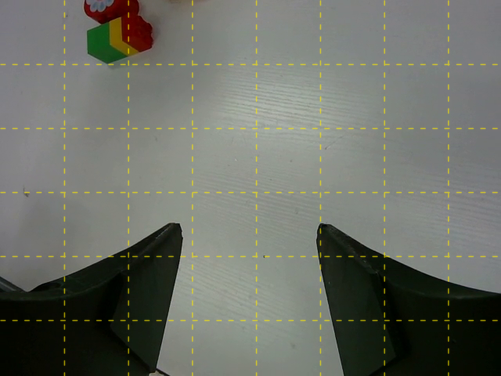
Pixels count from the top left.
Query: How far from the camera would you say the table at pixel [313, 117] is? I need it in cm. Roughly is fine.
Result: 30 centimetres
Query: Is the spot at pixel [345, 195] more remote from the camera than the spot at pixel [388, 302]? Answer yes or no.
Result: yes
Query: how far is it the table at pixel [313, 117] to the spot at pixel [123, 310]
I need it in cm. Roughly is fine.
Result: 26 centimetres
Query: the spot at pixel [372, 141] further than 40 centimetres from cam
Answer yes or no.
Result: no
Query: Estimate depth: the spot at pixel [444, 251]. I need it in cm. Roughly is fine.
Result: 25 centimetres
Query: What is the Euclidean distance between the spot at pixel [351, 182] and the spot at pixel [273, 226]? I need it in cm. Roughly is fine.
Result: 9 centimetres
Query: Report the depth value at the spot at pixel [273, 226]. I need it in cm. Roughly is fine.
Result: 31 centimetres
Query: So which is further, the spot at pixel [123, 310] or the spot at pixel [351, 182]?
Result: the spot at pixel [351, 182]
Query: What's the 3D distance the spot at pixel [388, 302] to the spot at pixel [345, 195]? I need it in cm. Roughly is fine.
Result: 22 centimetres
